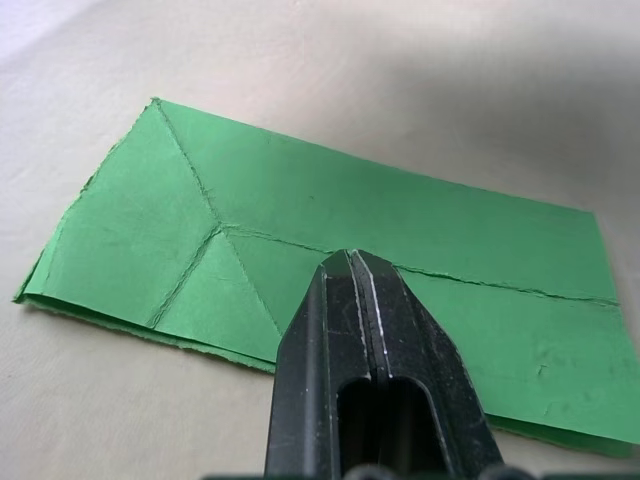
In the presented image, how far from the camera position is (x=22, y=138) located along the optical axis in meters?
0.113

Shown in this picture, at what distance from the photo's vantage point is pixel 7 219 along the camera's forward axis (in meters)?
0.097

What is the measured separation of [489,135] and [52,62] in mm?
158

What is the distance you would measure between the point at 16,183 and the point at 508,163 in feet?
0.503

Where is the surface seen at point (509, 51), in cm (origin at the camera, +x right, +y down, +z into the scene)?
(8.9, -8.9, 18.5)

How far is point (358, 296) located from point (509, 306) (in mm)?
56

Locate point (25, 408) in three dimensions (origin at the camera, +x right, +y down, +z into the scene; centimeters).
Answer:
(-6.0, 3.4, 7.9)

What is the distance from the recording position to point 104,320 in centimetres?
8.9

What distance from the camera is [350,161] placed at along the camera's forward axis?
128 mm

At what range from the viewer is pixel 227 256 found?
0.102m

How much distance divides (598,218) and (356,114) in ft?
0.294

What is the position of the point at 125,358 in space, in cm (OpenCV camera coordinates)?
(-4.3, 2.6, 8.6)

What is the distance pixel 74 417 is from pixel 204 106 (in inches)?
3.77

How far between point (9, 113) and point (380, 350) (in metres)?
0.131

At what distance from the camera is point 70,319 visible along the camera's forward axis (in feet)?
0.290

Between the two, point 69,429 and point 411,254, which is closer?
point 69,429

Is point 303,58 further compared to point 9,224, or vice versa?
point 303,58

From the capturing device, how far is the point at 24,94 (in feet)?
0.406

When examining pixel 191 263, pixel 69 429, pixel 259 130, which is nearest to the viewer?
pixel 69 429

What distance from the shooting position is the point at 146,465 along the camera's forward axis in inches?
3.05

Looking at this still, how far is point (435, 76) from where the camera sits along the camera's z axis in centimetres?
16.2

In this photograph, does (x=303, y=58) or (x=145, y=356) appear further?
(x=303, y=58)

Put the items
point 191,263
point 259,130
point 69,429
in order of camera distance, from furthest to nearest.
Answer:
point 259,130 → point 191,263 → point 69,429
